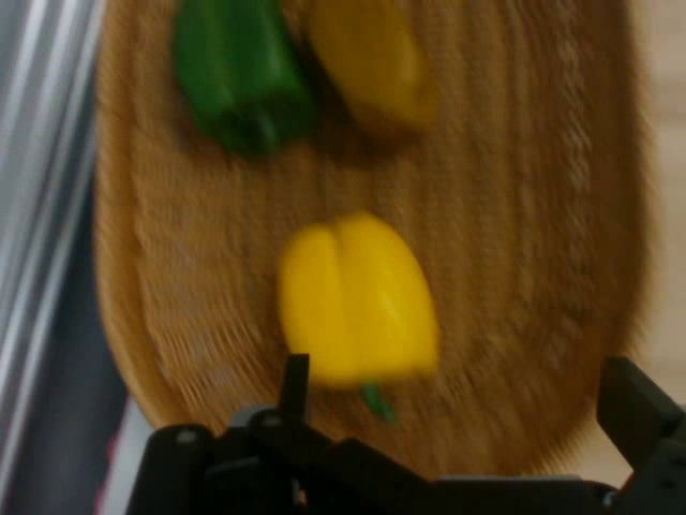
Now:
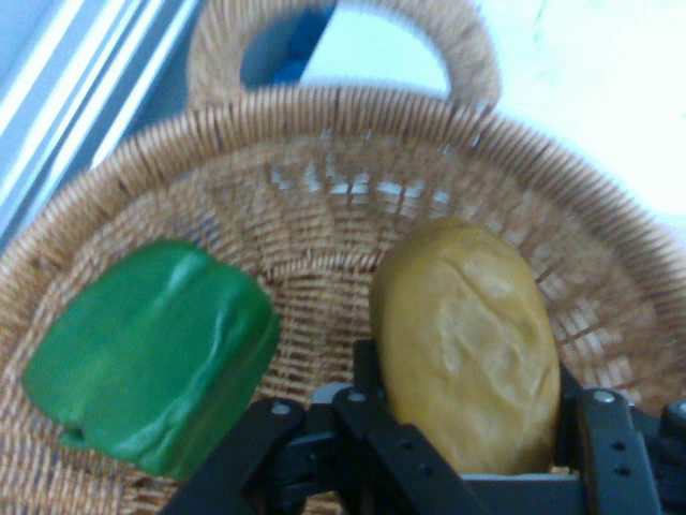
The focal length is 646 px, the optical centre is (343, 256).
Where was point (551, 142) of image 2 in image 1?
out of view
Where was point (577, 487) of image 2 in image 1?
on the gripper
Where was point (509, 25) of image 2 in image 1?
out of view
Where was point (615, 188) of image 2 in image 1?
out of view
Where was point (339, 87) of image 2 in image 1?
out of view
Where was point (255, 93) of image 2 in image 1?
out of view
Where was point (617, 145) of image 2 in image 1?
out of view
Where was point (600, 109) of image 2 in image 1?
out of view
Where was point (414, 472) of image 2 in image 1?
on the gripper
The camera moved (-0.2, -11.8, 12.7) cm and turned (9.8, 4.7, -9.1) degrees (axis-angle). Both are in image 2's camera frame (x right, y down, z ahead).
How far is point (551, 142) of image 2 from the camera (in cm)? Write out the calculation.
Match in image 1: out of view, so can't triangulate
Depth by eye ≈ 19.4 cm
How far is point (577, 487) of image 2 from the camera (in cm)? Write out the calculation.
Match in image 1: it moves with the camera, so can't triangulate
Depth by eye ≈ 11.1 cm
